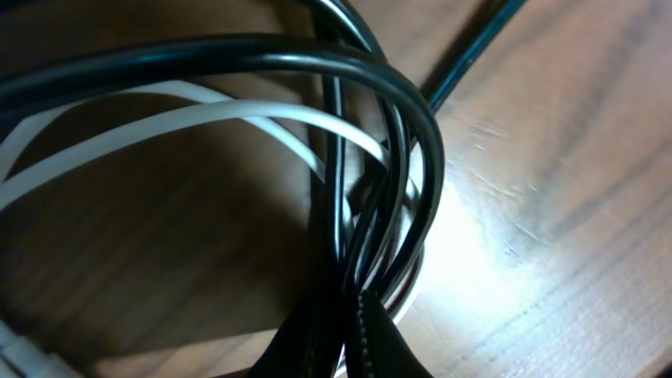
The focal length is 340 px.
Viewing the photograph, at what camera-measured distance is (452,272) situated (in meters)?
0.109

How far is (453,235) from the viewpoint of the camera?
10.3 cm

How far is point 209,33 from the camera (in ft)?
0.214

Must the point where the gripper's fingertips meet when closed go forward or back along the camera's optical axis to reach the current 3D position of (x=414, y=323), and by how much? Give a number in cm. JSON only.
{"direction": "forward", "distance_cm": 1.8}

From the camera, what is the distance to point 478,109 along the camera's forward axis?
0.088m

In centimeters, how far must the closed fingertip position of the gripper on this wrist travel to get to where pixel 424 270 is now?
2.9

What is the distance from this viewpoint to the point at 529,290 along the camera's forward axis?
12.4 cm

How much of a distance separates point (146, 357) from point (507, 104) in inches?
4.59

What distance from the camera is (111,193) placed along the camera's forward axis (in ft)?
0.234

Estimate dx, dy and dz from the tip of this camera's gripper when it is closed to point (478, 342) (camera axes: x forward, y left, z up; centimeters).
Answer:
(3.2, -5.3, -2.4)

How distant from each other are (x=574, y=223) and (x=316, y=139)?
96 mm

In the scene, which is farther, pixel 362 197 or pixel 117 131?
pixel 362 197

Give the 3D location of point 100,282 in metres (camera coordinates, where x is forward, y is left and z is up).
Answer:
(0.078, 0.055, -0.022)

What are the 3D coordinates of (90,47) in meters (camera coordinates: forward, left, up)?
(0.061, 0.045, 0.026)

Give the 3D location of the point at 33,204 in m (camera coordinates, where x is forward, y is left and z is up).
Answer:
(0.068, 0.062, -0.003)

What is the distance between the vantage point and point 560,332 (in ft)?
0.459

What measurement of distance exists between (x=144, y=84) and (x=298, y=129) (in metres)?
0.034

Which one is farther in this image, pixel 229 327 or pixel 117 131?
pixel 229 327

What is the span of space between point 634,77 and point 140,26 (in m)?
0.128

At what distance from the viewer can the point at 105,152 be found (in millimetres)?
64

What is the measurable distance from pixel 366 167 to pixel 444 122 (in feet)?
0.076

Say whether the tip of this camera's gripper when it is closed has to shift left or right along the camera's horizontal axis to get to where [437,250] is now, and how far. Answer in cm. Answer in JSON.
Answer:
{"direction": "right", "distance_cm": 3.1}

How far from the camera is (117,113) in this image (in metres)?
0.066

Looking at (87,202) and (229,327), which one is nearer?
(87,202)
